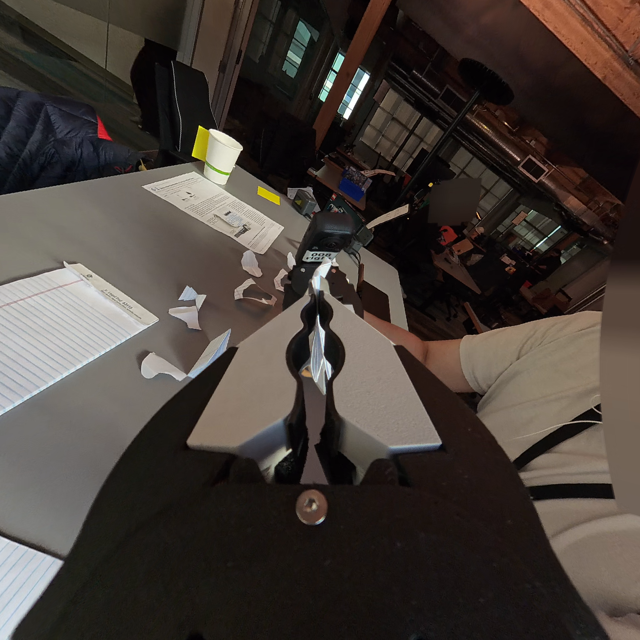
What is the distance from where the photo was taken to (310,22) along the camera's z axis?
464.9cm

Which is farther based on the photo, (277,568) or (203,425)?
(203,425)

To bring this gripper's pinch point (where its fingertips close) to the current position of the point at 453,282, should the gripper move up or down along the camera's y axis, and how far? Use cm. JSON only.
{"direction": "up", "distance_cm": 49.9}

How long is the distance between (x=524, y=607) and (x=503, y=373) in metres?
0.47

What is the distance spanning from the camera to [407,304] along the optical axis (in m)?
3.77

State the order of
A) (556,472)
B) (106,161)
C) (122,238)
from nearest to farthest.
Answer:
(556,472), (122,238), (106,161)

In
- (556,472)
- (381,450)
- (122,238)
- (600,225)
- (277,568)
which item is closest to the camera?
(277,568)

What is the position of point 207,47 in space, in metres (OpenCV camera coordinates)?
(-1.224, -2.961, 2.921)

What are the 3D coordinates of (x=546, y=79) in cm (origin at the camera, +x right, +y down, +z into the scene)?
(255.5, -271.3, 302.9)

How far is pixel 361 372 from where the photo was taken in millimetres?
84

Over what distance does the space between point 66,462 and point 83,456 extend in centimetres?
1.1

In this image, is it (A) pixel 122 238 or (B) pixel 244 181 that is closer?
(A) pixel 122 238

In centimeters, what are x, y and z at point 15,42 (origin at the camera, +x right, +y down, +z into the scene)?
(-284.2, -258.4, 250.3)

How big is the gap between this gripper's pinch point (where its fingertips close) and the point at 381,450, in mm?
101

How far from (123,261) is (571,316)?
674 mm

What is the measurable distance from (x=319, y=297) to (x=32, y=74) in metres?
4.04

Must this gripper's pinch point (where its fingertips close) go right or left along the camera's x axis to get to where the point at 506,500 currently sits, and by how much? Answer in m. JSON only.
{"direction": "right", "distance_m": 0.038}

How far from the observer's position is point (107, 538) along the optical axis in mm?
50

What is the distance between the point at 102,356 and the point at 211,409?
1.019ft

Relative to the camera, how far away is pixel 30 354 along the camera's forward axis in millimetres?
264

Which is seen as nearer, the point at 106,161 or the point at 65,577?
the point at 65,577

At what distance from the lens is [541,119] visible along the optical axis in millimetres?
3228

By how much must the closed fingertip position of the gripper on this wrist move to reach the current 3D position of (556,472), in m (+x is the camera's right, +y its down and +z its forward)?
(0.278, 0.193, 0.162)

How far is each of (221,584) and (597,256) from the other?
7266 mm

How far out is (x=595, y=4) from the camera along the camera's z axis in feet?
8.76

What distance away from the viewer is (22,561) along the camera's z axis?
18.2 cm

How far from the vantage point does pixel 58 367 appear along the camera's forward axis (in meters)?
0.27
